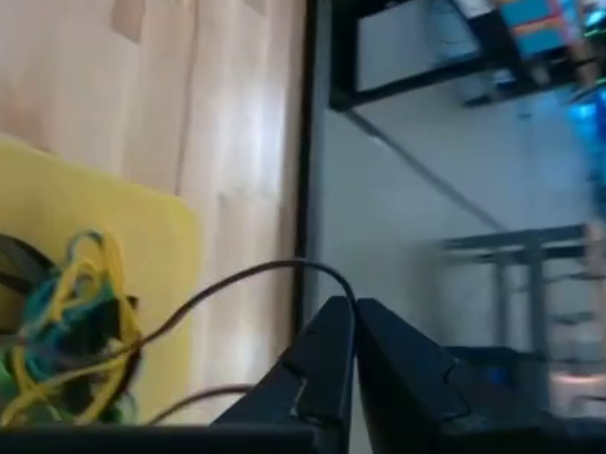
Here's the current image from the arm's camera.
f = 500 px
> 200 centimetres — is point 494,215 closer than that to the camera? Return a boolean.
false
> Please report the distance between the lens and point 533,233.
279.6 centimetres
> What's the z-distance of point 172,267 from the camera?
30.0 centimetres
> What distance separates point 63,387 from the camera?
25.2 centimetres
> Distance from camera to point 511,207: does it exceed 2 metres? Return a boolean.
true
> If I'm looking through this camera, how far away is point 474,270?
330.5 centimetres
